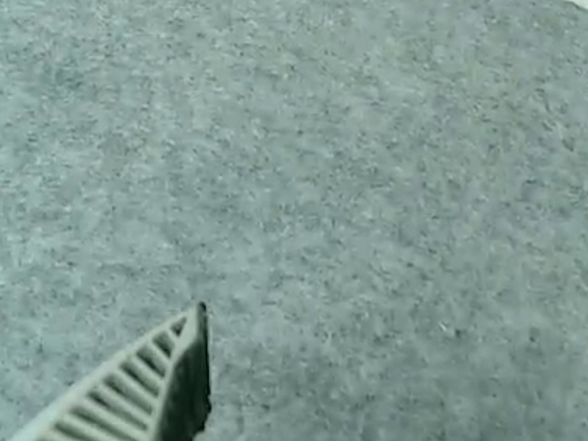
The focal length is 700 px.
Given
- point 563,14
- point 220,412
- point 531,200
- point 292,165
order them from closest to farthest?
1. point 220,412
2. point 292,165
3. point 531,200
4. point 563,14

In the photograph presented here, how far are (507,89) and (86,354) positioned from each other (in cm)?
23.0

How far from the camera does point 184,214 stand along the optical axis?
0.26 metres

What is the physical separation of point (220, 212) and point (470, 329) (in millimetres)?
103

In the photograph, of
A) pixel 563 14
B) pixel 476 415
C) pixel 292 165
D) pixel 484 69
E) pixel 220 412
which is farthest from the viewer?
pixel 563 14

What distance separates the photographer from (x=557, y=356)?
0.884 ft

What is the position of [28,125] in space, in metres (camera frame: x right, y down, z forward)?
(-0.100, -0.036, 0.264)

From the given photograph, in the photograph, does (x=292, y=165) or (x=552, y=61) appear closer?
(x=292, y=165)

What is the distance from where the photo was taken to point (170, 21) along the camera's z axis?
1.015ft

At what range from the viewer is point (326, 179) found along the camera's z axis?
0.936 ft

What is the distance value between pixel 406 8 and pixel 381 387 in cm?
19.9

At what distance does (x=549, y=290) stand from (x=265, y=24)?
170 mm

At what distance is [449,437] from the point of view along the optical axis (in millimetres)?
241

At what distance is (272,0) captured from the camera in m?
0.33

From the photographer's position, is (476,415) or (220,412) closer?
(220,412)

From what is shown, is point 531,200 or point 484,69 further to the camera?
point 484,69

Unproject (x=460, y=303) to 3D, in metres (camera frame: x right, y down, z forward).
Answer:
(0.064, 0.032, 0.271)

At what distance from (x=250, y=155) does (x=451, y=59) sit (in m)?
0.12

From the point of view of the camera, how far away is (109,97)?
0.28m

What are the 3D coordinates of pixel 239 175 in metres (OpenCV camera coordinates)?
(-0.022, -0.018, 0.276)

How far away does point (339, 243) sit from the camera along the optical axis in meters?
0.27

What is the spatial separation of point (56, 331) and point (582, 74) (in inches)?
11.13

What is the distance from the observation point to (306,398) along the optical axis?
0.24 meters
